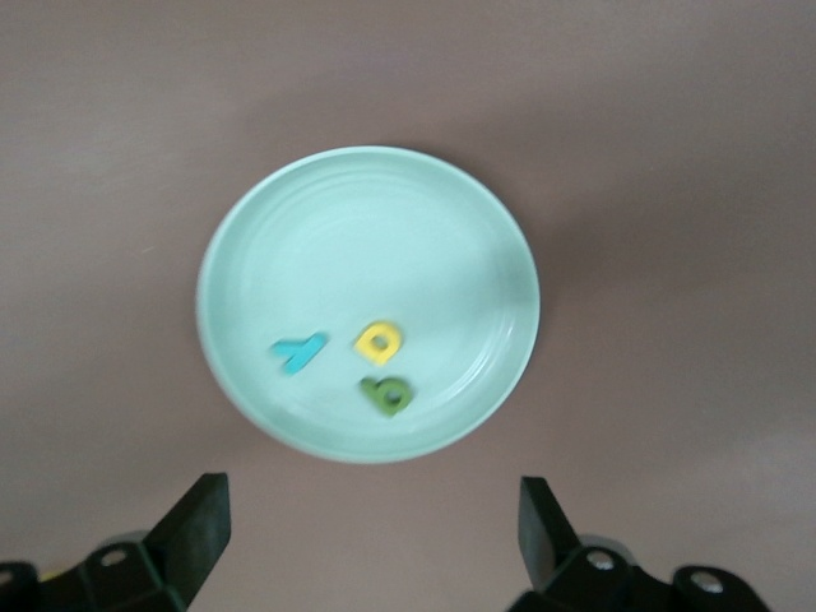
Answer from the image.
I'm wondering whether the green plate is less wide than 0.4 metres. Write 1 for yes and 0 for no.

1

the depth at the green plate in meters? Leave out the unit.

0.291

